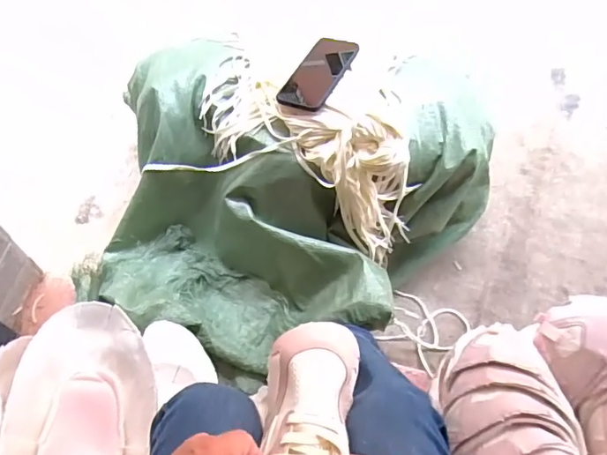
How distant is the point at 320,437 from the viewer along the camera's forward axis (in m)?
0.418

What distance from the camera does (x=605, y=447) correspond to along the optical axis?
0.654 m

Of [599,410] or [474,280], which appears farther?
[474,280]

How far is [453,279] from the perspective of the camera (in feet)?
3.445

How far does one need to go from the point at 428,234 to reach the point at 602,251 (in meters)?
0.432

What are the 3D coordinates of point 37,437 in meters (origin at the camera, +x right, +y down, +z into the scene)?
(-0.270, 0.214, 0.494)

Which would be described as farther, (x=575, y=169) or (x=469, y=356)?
(x=575, y=169)

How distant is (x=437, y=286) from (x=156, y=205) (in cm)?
58.8

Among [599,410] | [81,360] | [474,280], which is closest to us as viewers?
[81,360]

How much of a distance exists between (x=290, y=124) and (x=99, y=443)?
54.0cm

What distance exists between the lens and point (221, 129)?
88.8 centimetres

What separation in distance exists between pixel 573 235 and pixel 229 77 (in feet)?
2.628

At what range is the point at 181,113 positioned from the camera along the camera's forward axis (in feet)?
2.899

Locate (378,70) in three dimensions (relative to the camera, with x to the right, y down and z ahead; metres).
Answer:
(0.130, -0.274, 0.878)

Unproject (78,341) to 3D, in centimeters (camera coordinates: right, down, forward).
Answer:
(-25.3, 12.9, 55.2)

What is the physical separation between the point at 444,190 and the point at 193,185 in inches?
18.12

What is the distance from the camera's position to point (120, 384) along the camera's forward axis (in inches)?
21.20

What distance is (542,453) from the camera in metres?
0.604

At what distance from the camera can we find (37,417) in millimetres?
498

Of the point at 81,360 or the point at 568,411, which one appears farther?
the point at 568,411

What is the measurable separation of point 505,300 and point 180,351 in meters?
0.653

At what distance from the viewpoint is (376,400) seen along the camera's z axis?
47.8cm

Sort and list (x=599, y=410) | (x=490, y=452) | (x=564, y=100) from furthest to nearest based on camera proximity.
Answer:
1. (x=564, y=100)
2. (x=599, y=410)
3. (x=490, y=452)
